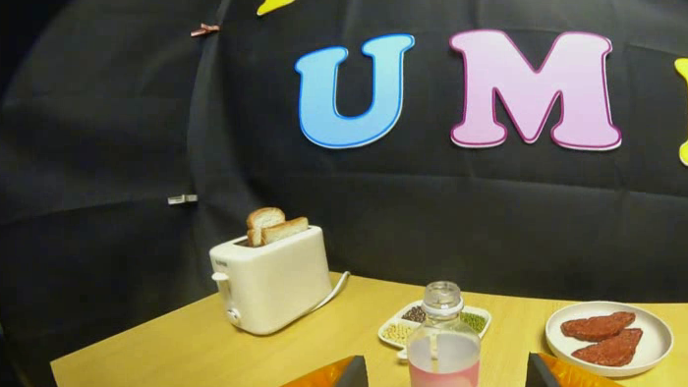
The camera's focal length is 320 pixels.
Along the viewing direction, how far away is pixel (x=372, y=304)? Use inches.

Depth: 22.5 in.

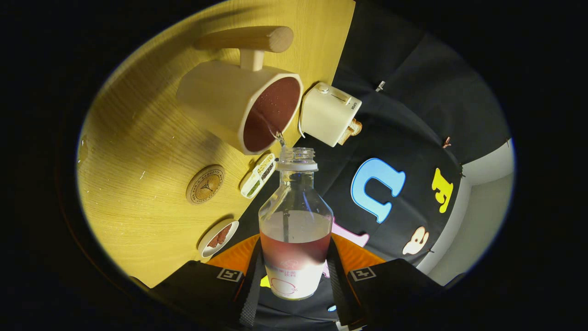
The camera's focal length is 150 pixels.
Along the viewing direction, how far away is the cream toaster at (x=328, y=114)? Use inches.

Depth: 15.2 in.

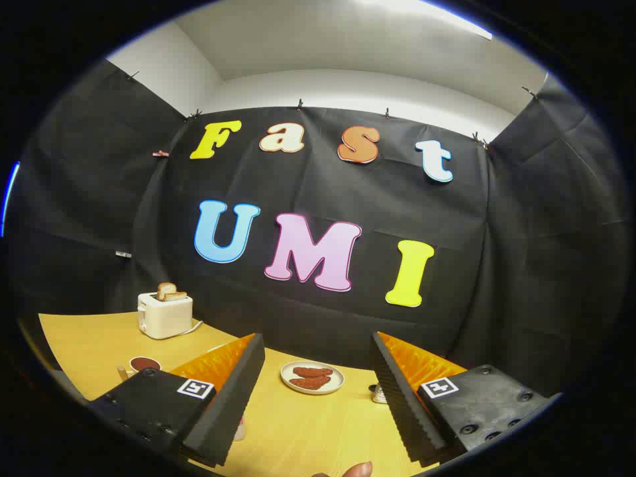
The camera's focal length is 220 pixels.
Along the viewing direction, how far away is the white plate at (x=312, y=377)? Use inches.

Depth: 20.6 in.

